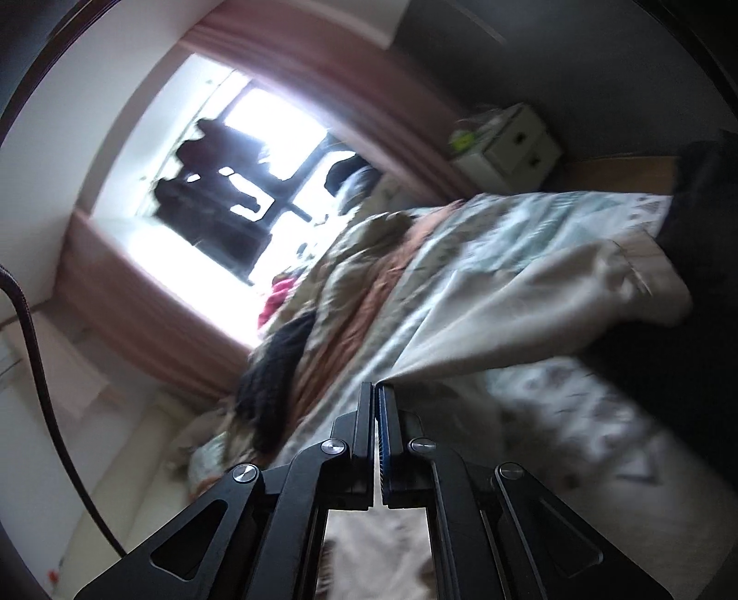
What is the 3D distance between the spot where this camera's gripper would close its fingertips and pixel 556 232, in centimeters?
40.1

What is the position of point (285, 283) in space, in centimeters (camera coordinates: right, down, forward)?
(-55.7, -22.4, 175.6)

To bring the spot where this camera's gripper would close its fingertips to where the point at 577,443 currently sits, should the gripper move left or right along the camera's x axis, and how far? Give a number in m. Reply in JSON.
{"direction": "right", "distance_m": 0.179}

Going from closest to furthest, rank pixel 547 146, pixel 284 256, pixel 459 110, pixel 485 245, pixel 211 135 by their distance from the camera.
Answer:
pixel 485 245, pixel 547 146, pixel 459 110, pixel 211 135, pixel 284 256

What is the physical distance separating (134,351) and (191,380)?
0.46 m

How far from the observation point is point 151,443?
1.19 m

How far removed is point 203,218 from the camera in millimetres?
1578

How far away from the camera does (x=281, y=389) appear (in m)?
0.89

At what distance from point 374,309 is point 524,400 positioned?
554 mm

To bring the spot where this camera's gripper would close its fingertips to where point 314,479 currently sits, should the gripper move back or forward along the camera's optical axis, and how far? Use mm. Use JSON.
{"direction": "back", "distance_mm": 69}

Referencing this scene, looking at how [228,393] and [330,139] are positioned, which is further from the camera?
[228,393]

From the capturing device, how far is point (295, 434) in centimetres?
74.0

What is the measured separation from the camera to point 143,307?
1293 mm

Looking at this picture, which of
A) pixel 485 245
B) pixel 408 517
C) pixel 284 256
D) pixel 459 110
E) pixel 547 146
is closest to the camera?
pixel 408 517

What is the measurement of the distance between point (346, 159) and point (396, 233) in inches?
37.00

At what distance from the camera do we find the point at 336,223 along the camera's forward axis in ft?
5.36

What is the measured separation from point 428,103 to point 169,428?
8.029 ft

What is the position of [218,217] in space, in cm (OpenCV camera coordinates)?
(-103.7, -68.0, 163.1)

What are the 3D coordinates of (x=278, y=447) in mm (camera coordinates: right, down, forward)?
(-305, 416, 824)

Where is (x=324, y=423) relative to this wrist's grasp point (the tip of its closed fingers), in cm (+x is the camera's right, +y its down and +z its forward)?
(-12.5, 22.9, 55.0)

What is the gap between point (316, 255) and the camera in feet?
5.54

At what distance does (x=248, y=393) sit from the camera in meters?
1.12

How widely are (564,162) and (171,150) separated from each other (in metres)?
2.61

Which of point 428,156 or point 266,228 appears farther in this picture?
point 266,228

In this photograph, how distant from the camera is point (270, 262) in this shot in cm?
218.5

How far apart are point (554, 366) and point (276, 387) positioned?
841 mm

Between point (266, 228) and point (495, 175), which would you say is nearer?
point (495, 175)
